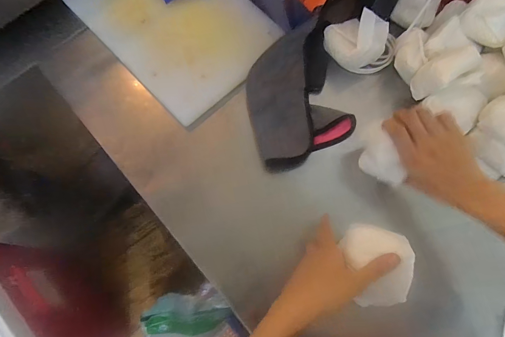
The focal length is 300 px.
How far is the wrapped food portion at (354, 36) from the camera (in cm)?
50.5
